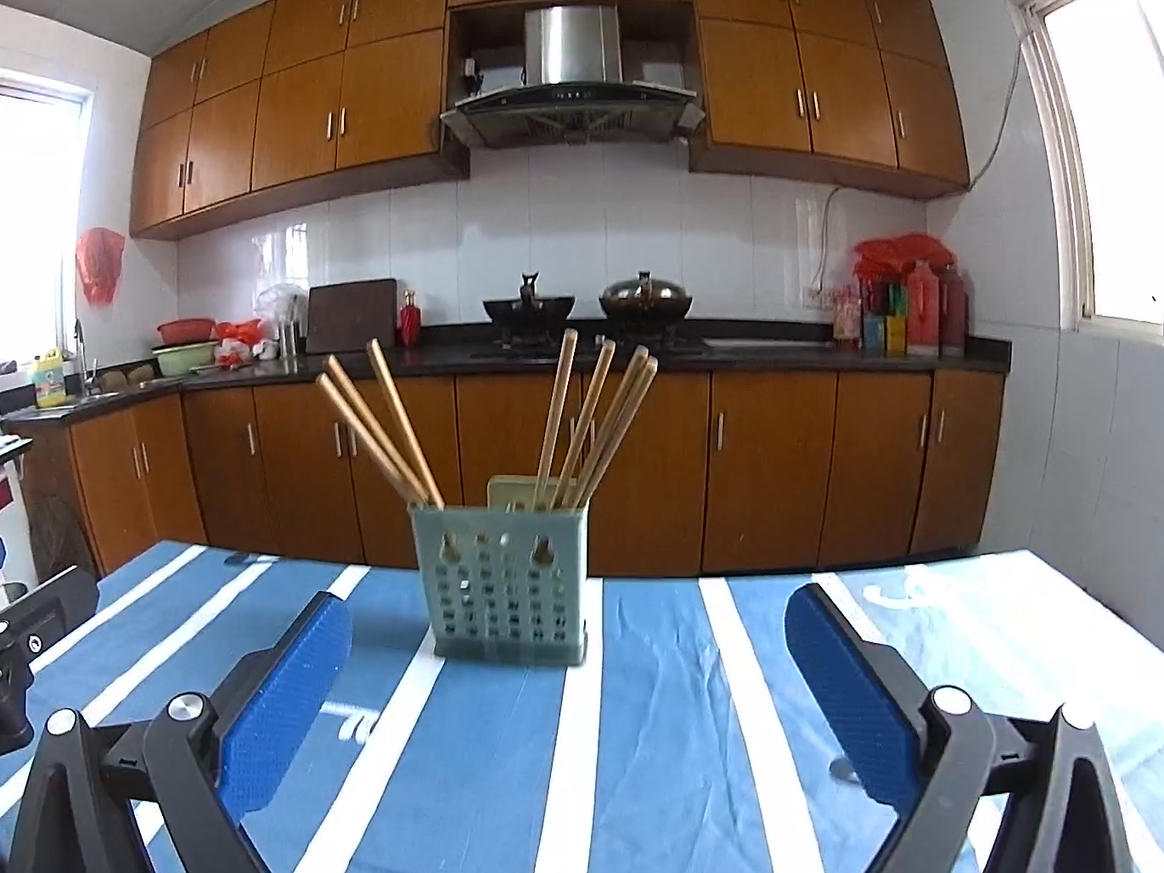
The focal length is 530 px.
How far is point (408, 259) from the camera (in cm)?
203.8
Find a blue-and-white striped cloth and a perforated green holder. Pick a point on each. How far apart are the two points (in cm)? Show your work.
Blue-and-white striped cloth: at (638, 819), depth ~ 25.3 cm
Perforated green holder: at (502, 571), depth ~ 38.8 cm
Difference in the image plane ~ 15.9 cm
Depth difference = 38.8 - 25.3 = 13.5 cm
Total distance = sqrt(difference in the image plane**2 + depth difference**2) = sqrt(15.9**2 + 13.5**2) = 20.9 cm
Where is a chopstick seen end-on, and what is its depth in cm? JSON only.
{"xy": [435, 498], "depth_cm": 37.5}
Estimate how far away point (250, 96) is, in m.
1.516
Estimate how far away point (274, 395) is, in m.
1.596
